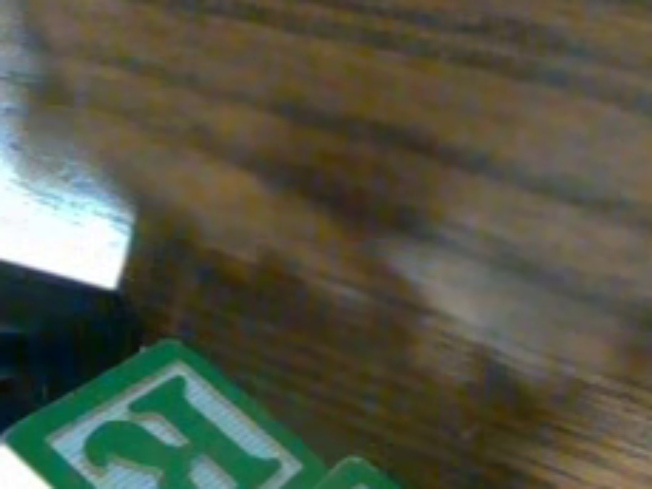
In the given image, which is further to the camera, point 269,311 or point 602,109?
point 269,311

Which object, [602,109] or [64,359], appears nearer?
[602,109]

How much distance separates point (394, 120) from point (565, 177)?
0.068 feet

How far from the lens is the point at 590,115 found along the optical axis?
0.09 m

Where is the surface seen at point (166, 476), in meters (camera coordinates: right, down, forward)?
(-0.019, 0.028, 0.114)

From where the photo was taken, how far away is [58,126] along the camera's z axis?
0.13 meters

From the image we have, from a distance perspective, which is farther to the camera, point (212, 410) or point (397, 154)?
point (212, 410)

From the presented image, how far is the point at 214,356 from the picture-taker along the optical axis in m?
0.13

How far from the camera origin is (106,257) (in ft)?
0.45

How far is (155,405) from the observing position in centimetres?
12.3

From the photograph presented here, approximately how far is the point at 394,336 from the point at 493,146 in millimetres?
28

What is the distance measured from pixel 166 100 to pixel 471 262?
45mm

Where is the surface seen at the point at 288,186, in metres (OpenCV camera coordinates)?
(-0.004, -0.007, 0.115)

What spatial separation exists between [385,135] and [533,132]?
0.02 m

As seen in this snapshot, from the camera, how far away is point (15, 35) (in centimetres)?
13.2

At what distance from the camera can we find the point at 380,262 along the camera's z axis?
111 millimetres

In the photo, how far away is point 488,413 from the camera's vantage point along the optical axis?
0.11 m

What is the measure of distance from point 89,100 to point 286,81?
3.3cm

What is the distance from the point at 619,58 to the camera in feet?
0.29

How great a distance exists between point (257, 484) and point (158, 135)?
1.83 inches

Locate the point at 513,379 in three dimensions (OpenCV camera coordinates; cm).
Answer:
(2.2, 1.6, 10.6)
